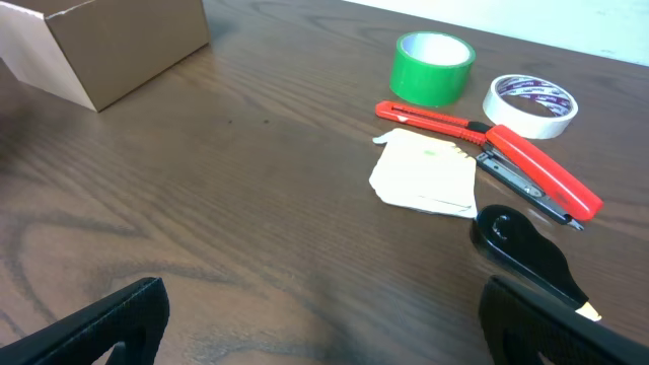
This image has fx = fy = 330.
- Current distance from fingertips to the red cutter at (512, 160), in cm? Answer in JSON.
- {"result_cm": 25.3}
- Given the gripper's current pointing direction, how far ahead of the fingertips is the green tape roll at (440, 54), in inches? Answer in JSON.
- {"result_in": 14.0}
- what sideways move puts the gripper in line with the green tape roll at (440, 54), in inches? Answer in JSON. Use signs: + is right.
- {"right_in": 5.6}
